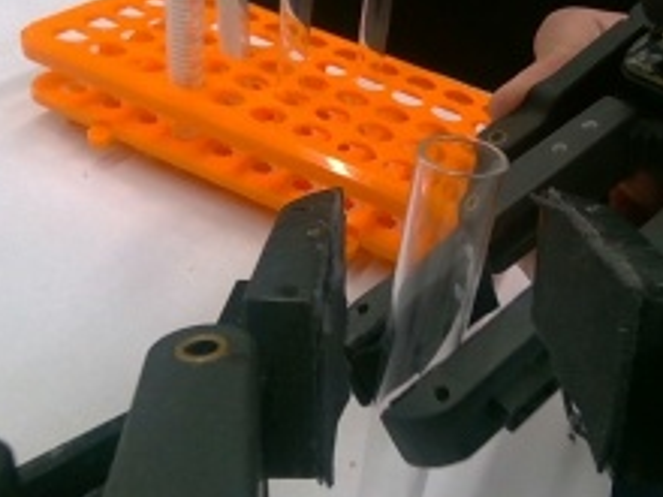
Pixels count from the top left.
farther of pixel (248, 203) and pixel (625, 308): Pixel (248, 203).
camera range to pixel (329, 43): 36.8 centimetres.
proximity winner pixel (459, 100) vs pixel (188, 254): Pixel (188, 254).
